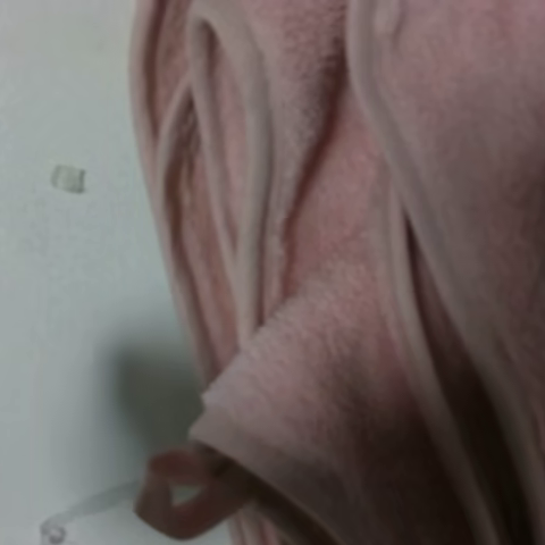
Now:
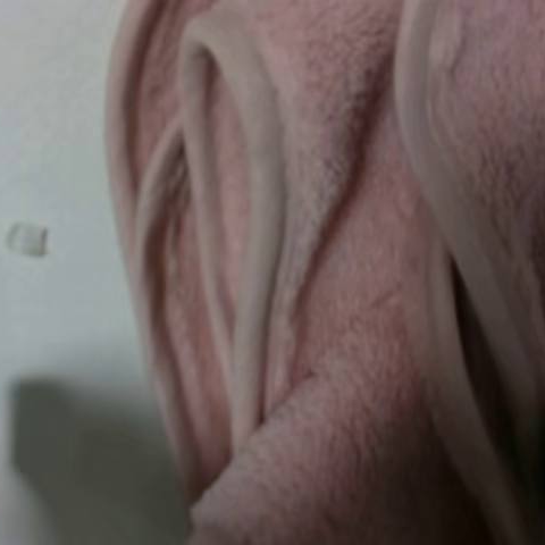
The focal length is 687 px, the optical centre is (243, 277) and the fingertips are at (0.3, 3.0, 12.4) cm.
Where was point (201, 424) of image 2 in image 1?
[215, 329]
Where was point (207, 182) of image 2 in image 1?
[212, 130]
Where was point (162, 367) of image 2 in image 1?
[182, 281]
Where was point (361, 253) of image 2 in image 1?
[338, 187]
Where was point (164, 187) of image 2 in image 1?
[178, 133]
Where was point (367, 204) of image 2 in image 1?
[341, 146]
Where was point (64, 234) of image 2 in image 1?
[98, 176]
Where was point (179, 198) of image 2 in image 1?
[191, 142]
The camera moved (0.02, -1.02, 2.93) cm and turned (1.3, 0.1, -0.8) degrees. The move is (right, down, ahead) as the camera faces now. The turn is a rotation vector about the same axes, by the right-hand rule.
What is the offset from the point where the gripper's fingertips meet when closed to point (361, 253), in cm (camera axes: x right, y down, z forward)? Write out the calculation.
Same point in image 1: (338, 187)
Lens distortion: small
Without the rotation = (338, 187) rotated by (-1.3, -0.1, 0.8) degrees = (338, 204)
Disparity in y = 204 - 253 = -49 px
Pixels from centre = 204 - 277 = -73 px
Depth = (focal length * move down - pixels from centre * move ahead) / disparity = (687 * (-1.02) - (-73) * 2.93) / (-49) = (-700.74 - (-213.89)) / (-49) = -486.85 / (-49) = 9.9 cm
Right of the camera = (x - centre x) * depth / focal length = (361 - 243) * 9.9 / 687 = 1.7 cm
Down from the camera = (y - centre y) * depth / focal length = (253 - 277) * 9.9 / 687 = -0.3 cm
From the fingertips = (right, down, depth) - fingertips = (1.7, -0.3, 9.9) - (0.3, 3.0, 12.4) = (1.4, -3.3, -2.5) cm
Between the fingers? no
